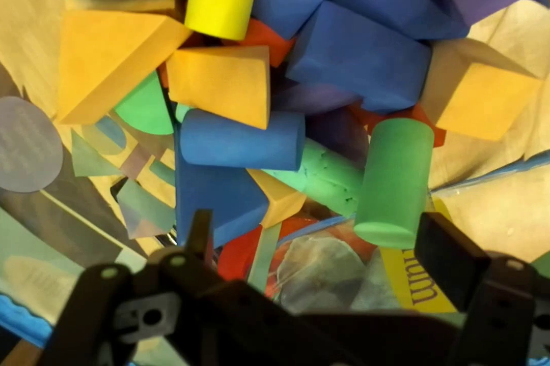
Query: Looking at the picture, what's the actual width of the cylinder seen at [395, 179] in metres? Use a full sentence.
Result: To fit around the cylinder seen at [395, 179], the fingers should spread 0.036 meters.
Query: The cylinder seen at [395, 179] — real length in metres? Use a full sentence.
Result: The longest side of the cylinder seen at [395, 179] is approximately 0.081 meters.
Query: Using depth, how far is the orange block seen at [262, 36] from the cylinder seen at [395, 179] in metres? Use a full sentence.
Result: In the real scene, the orange block seen at [262, 36] and the cylinder seen at [395, 179] are separated by 0.129 meters, point to point.
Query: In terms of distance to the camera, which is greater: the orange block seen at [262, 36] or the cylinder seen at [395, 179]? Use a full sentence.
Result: Between the orange block seen at [262, 36] and the cylinder seen at [395, 179], the greater distance from the camera belongs to the orange block.
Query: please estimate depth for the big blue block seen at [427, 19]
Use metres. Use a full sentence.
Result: Relative to the camera, the big blue block seen at [427, 19] sits at a depth of 0.216 meters.
